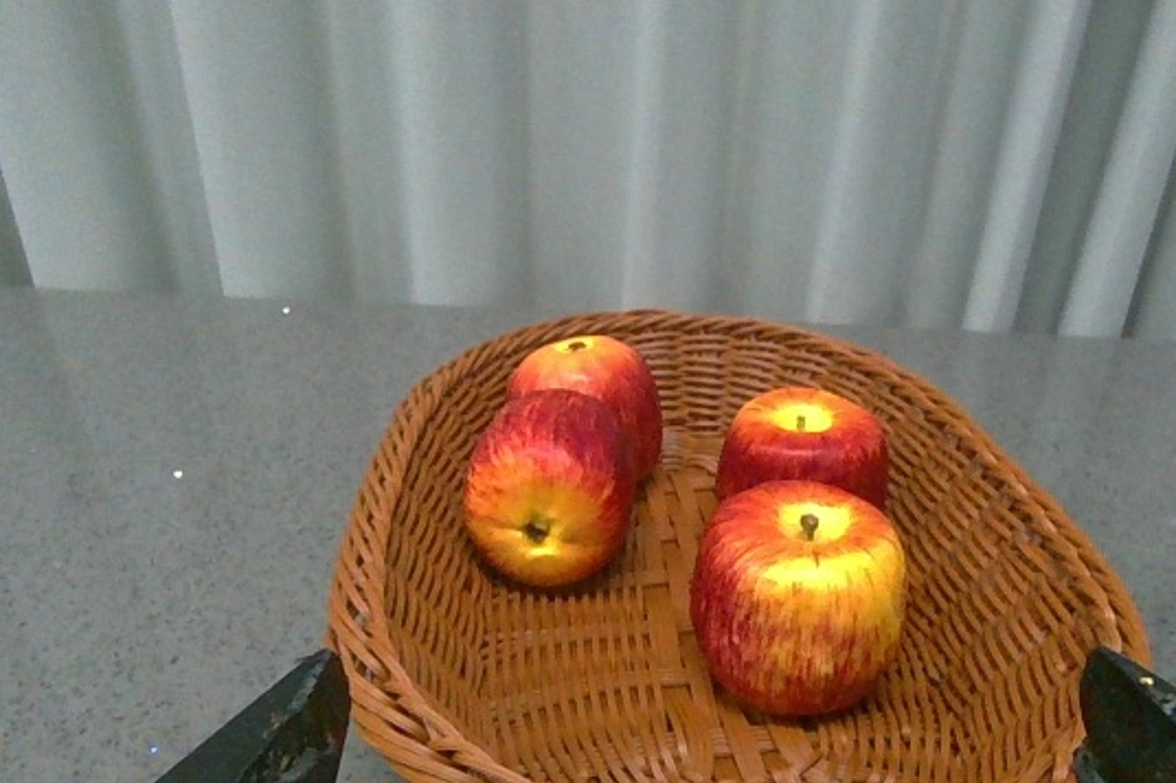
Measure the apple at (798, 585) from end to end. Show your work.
Physical span ≈ 7.4 cm
Endpoints: (798, 481), (798, 716)
Span in pixels = 716 - 481 = 235 px
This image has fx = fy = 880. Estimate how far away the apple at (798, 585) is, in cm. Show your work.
Distance from the camera = focal length · physical span / span in pixels = 880 · 7.4 / 235 = 27.7 cm
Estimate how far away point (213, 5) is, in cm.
57.4
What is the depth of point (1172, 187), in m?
0.633
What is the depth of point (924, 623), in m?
0.320
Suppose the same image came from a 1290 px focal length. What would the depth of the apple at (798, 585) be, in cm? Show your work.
Distance from the camera = focal length · physical span / span in pixels = 1290 · 7.4 / 235 = 40.6 cm
